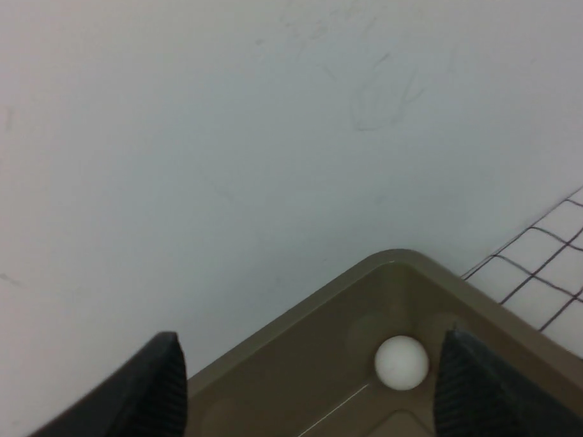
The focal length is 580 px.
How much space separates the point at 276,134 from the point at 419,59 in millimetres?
112

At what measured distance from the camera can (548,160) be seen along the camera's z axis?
502mm

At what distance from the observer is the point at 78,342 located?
1.097 ft

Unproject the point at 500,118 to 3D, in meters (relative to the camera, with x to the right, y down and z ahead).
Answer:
(0.162, -0.077, 0.446)

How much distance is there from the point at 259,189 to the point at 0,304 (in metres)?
0.15

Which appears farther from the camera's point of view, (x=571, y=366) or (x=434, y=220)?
(x=434, y=220)

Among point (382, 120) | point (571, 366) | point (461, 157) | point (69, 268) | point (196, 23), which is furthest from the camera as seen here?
point (461, 157)

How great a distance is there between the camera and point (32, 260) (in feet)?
0.98

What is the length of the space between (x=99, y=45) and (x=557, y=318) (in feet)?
1.34

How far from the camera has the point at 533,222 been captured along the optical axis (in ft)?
1.74

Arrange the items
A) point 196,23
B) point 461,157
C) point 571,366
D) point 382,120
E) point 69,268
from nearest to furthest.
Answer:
point 196,23
point 69,268
point 571,366
point 382,120
point 461,157

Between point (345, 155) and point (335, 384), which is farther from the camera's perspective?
point (335, 384)

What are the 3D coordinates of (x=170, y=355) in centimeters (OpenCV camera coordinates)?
(-2.2, 2.5, 10.4)

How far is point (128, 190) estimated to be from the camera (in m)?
0.31

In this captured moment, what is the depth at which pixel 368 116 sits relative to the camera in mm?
377

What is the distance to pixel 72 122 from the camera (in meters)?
0.28

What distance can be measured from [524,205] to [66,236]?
386 millimetres

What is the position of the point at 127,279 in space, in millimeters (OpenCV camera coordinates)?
(-95, 35, 334)

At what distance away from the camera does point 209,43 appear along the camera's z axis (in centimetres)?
29.9

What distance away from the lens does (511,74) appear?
0.43 meters

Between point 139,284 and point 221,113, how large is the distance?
112 millimetres

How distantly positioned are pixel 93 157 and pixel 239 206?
0.09 meters

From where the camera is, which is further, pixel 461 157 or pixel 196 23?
pixel 461 157
